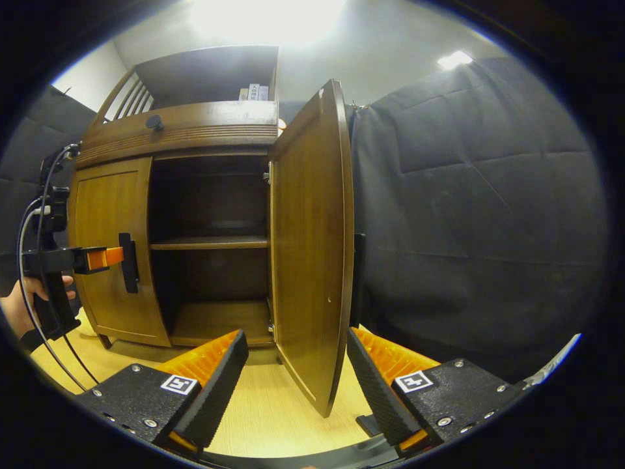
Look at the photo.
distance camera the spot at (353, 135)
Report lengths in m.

1.245 m

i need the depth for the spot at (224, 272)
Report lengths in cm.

73.3 cm

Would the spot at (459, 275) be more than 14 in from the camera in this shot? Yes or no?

Yes

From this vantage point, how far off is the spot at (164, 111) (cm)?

32.2 cm

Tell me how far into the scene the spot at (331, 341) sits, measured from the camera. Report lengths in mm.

191 mm

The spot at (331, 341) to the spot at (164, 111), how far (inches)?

24.0 in

